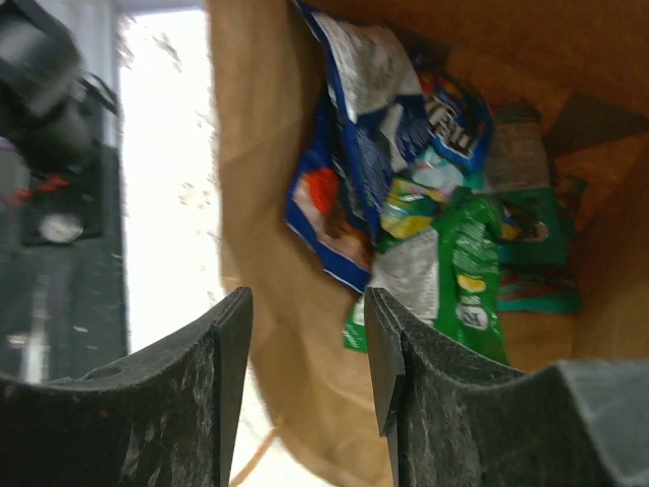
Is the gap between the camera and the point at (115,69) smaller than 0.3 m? nope
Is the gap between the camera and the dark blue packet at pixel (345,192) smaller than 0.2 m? nope
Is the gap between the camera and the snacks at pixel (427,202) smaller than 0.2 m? nope
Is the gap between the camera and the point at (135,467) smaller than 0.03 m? nope
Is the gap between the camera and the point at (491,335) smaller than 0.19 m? nope
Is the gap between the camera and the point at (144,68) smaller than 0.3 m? nope
